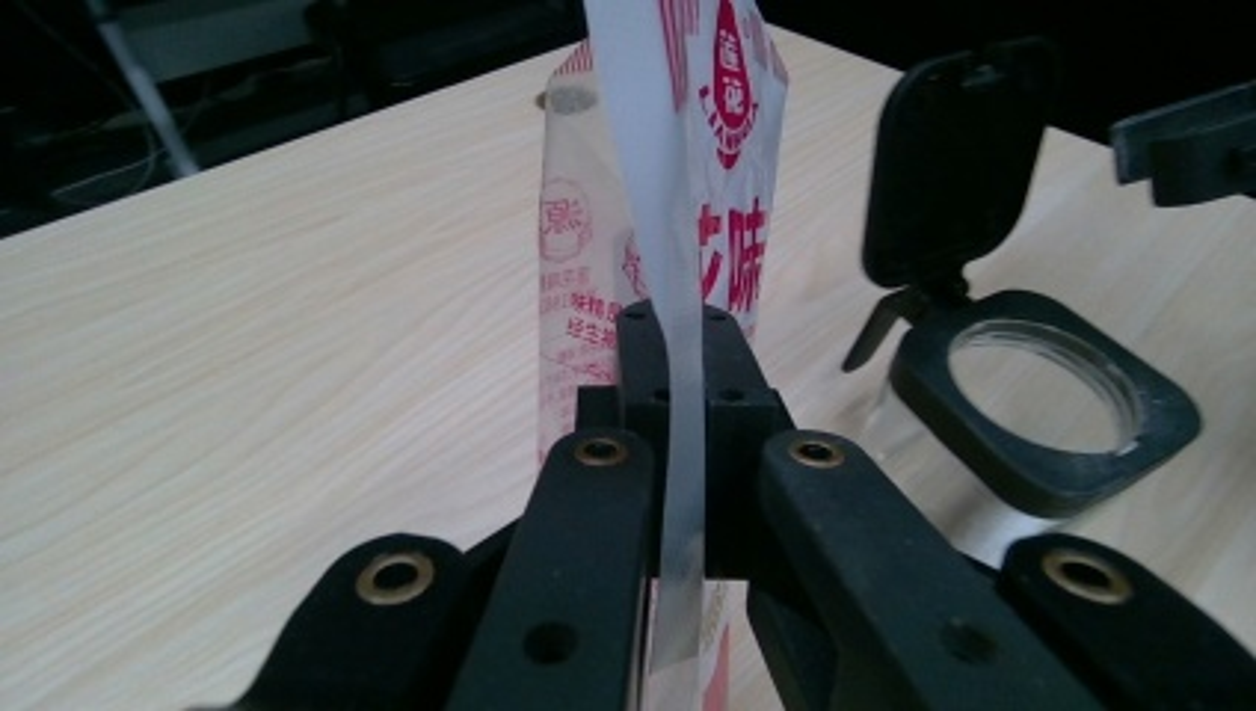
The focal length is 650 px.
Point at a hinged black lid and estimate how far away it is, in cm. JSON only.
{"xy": [970, 102], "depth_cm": 19.8}
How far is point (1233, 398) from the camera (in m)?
0.307
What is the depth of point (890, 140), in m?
0.192
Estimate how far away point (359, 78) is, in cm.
113.7
